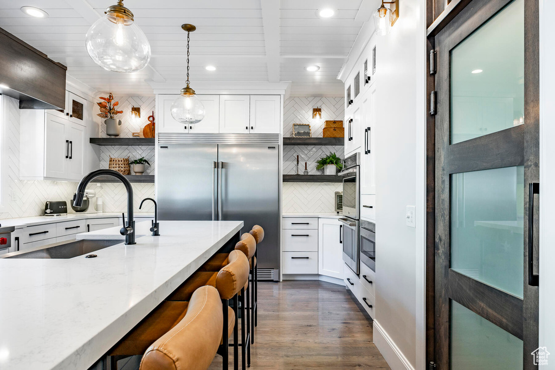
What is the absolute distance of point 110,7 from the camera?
1.48 m

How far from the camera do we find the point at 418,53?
5.64ft

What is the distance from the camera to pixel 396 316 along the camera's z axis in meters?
2.04

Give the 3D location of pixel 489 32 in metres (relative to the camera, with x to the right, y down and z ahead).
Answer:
(0.80, -0.58, 1.25)

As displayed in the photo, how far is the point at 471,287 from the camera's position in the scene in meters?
1.34

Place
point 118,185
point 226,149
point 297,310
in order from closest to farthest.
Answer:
1. point 297,310
2. point 226,149
3. point 118,185

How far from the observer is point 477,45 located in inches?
52.5

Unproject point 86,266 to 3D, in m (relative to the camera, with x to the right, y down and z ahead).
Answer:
(-0.65, 0.28, 1.14)

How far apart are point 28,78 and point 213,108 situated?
192 cm

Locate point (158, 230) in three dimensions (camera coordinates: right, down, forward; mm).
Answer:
(-692, 265, 1938)

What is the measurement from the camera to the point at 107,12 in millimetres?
1501

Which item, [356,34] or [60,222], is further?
[60,222]

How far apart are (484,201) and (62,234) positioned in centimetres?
394

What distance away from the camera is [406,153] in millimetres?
1862

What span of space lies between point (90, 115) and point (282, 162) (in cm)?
280

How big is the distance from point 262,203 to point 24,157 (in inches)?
109

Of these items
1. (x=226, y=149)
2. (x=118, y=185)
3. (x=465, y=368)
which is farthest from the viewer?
(x=118, y=185)

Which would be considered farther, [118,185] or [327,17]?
[118,185]

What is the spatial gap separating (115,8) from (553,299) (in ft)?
6.25

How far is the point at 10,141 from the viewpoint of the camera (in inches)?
143

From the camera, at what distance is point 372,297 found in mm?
2717

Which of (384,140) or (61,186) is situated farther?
(61,186)

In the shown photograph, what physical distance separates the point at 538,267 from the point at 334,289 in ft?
10.2
